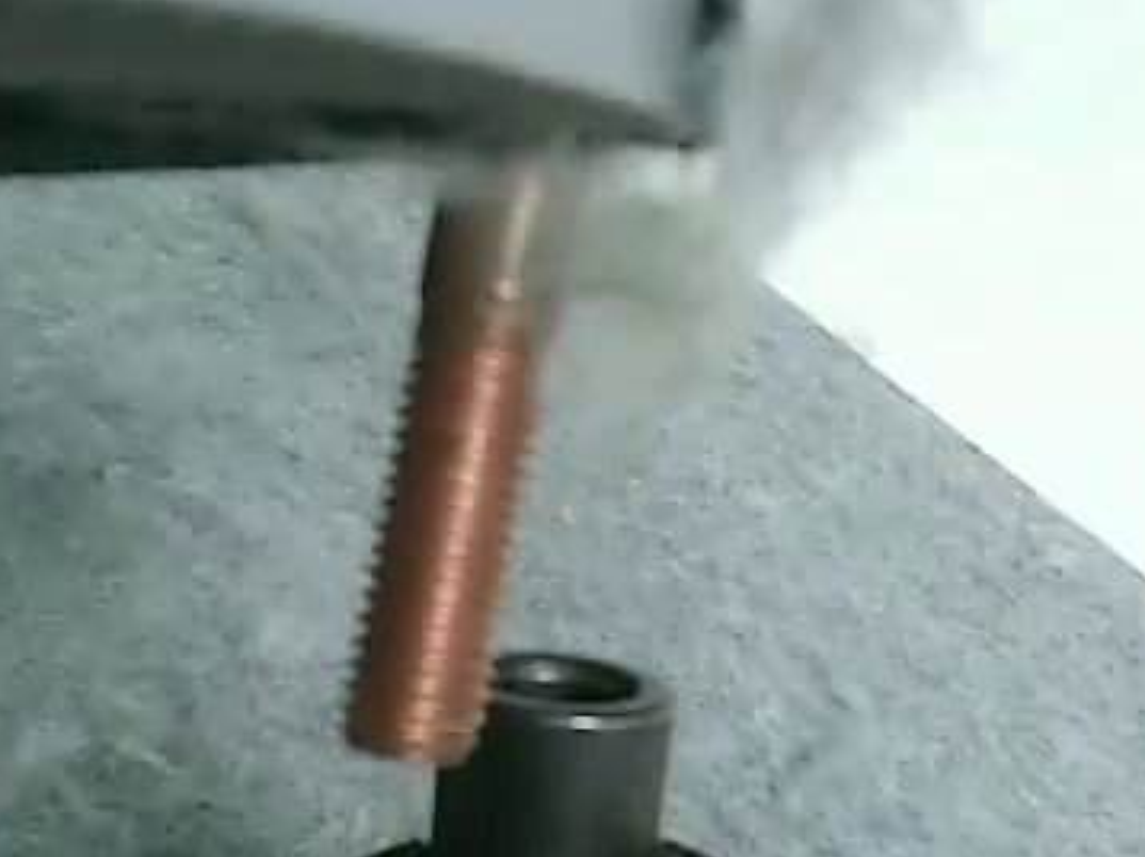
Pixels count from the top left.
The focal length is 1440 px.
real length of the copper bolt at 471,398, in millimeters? 41
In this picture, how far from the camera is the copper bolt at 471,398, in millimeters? 99
